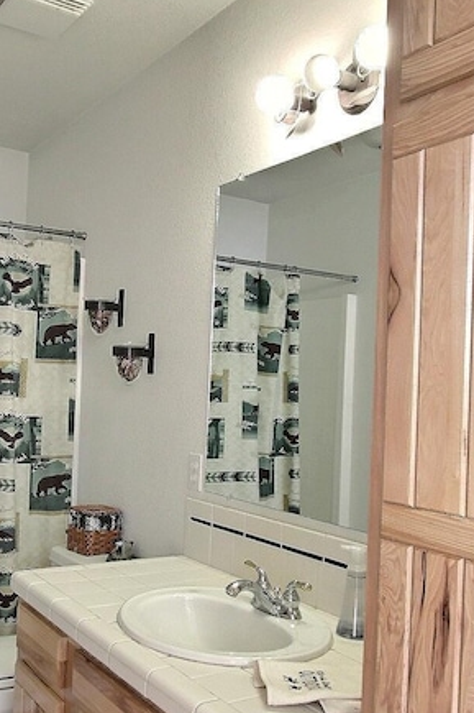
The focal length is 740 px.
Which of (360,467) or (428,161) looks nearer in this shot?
(428,161)

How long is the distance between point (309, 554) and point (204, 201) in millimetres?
1158

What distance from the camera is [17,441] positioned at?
2.88 m

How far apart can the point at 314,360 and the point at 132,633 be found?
2.70 feet

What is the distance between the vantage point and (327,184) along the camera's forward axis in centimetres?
195

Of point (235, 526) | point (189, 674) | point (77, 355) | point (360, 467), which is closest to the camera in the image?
point (189, 674)

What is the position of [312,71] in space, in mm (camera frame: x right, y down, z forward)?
(180, -697, 1883)

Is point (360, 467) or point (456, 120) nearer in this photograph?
point (456, 120)

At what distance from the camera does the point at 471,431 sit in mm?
928

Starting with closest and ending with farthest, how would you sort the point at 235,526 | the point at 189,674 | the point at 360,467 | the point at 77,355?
the point at 189,674
the point at 360,467
the point at 235,526
the point at 77,355

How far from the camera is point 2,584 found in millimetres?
2816

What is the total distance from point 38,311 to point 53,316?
6cm

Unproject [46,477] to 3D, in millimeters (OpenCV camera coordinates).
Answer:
(-780, 497, 2950)

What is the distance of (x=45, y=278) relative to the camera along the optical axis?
9.68 ft

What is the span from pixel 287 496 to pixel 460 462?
43.5 inches

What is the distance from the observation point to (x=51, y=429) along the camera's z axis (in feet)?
9.74

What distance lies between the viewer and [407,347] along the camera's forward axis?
3.34ft

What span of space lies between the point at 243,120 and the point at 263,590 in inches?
53.5

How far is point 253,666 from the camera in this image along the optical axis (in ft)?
4.71

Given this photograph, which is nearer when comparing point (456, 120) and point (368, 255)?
point (456, 120)

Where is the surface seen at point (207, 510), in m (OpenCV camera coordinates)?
(-0.10, 0.48, 2.27)

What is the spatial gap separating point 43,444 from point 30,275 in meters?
0.68

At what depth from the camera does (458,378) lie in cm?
95
